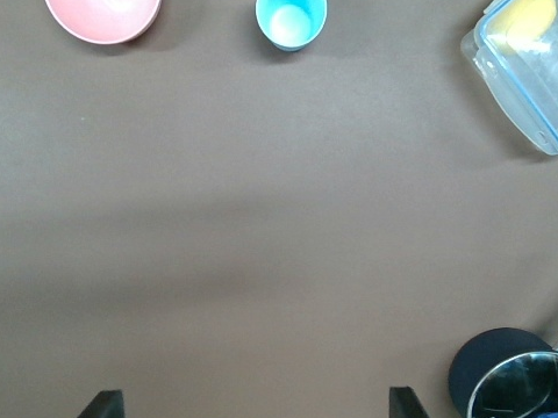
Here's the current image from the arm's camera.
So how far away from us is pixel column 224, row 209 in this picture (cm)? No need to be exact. It's 60 centimeters away.
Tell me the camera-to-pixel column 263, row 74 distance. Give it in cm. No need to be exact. 57 centimeters, roughly.
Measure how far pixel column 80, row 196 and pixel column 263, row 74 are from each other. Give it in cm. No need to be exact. Around 29 centimeters, point to point.
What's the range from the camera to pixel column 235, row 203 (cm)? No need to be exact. Its depth is about 60 centimeters.
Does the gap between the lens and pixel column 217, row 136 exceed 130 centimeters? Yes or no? no
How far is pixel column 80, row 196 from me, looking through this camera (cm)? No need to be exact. It's about 60 centimeters away.
